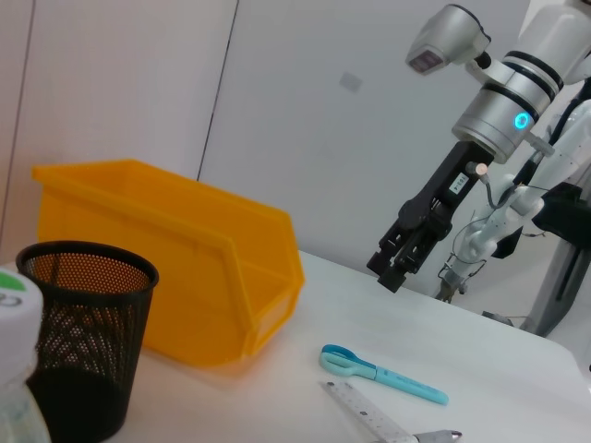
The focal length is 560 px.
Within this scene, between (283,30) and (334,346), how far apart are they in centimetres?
49.5

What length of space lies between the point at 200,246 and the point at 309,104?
47.6cm

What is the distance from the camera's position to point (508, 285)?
300.9cm

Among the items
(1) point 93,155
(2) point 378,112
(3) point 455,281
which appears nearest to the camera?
(1) point 93,155

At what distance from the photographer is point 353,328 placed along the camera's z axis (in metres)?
0.64

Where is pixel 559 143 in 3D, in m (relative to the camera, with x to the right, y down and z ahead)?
(0.909, -0.272, 1.917)

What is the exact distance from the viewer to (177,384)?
17.40 inches

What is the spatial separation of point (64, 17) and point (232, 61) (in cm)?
37.3

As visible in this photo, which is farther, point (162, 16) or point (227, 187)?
point (227, 187)

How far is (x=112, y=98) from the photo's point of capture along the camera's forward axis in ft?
2.06

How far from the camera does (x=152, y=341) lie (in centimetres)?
47.3

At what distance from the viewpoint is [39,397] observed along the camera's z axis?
1.086 ft

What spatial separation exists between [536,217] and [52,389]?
2.07 meters

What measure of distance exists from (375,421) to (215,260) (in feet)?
0.61

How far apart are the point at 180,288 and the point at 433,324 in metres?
0.40

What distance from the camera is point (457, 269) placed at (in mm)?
2173

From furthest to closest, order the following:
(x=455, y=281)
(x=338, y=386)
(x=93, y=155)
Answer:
(x=455, y=281) > (x=93, y=155) > (x=338, y=386)

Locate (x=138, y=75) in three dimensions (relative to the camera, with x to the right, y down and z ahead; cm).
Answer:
(-17.6, -17.4, 66.1)

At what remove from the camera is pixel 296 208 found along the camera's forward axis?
89.4 cm

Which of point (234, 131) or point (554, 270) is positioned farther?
point (554, 270)

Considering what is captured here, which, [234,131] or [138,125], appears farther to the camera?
[234,131]

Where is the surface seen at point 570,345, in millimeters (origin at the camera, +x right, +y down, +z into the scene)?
(1019, 443, 2066)

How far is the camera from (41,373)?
328 millimetres
